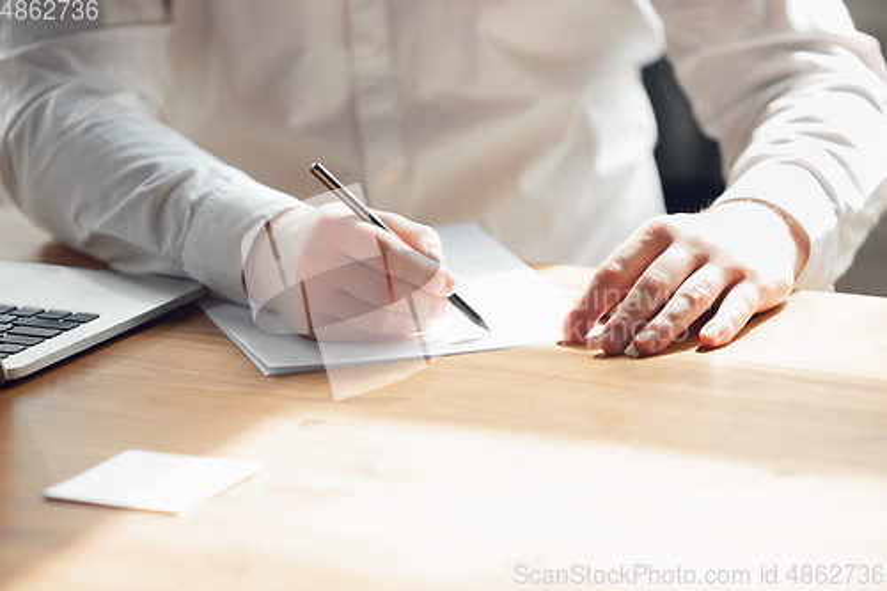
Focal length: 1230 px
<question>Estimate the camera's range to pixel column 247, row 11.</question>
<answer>94.0 centimetres</answer>
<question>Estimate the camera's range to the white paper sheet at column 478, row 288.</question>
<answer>73.2 centimetres</answer>
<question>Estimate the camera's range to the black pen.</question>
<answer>66.0 centimetres</answer>
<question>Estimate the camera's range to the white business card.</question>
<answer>53.4 centimetres</answer>
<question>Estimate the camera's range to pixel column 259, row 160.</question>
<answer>97.1 centimetres</answer>
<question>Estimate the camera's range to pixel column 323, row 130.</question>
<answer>95.4 centimetres</answer>
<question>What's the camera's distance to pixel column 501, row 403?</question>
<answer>59.6 centimetres</answer>
